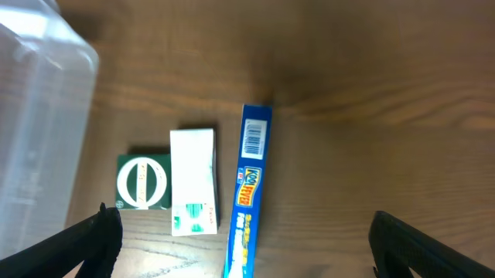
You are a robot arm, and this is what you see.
**Question:** In the real world, how wide is the dark green box at (x=143, y=170)? Use cm. Reply in plain English.
**Answer:** To grasp the dark green box at (x=143, y=170), the gripper must open about 6.2 cm.

